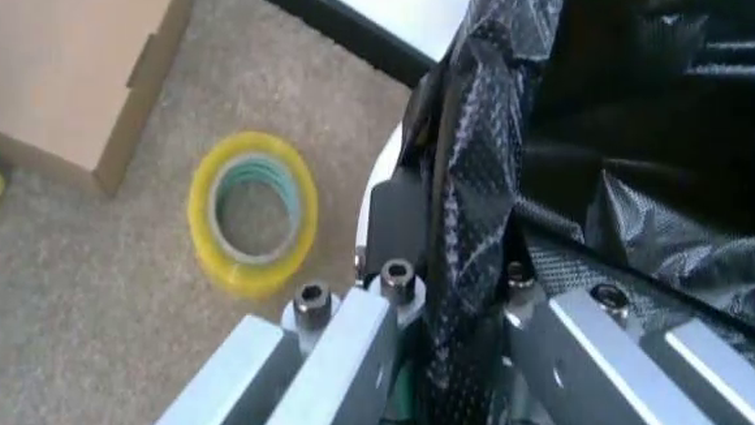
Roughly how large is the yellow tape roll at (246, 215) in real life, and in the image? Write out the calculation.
Physical span ≈ 12.1 cm
Opposite edges: (188, 215), (316, 215)
Span in the image = 316 − 188 = 128 px
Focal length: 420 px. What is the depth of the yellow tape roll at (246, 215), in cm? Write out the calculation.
Distance from the camera = focal length × physical span / span in the image = 420 × 12.1 / 128 = 39.7 cm
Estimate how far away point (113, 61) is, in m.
0.39
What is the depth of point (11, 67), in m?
0.35
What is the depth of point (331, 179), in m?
0.50
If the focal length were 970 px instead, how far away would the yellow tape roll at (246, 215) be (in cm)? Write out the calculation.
Distance from the camera = focal length × physical span / span in the image = 970 × 12.1 / 128 = 91.7 cm
